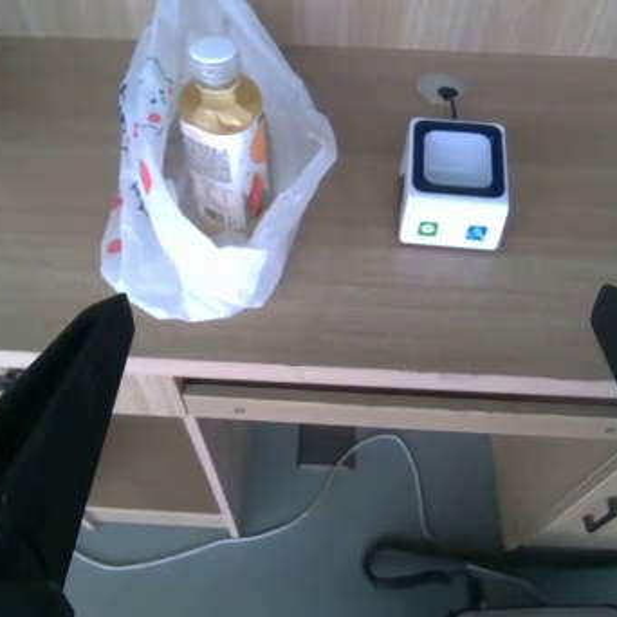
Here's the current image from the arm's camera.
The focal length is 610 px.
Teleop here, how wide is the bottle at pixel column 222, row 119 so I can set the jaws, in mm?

70 millimeters

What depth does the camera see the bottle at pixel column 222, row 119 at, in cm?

48.1 centimeters

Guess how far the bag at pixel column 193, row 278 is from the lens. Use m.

0.477 meters

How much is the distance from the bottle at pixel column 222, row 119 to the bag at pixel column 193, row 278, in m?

0.129 meters

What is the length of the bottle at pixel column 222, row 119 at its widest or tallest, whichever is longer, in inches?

6.7 inches

